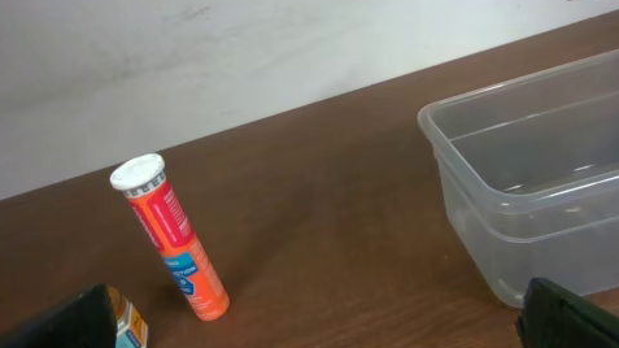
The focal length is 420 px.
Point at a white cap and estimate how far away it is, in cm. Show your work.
Position in the image: (140, 168)
Edges: (111, 181), (164, 163)
Size in the image = √((164 - 111)² + (181 - 163)²) = 56 px
Actual size ≈ 3.4 cm
Depth = focal length × actual size / size in the image = 420 × 3.4 / 56 = 25.5 cm
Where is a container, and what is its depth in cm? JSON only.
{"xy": [575, 225], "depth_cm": 22.3}
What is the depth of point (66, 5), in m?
0.525
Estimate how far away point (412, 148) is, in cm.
46.1
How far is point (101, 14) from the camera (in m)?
0.536
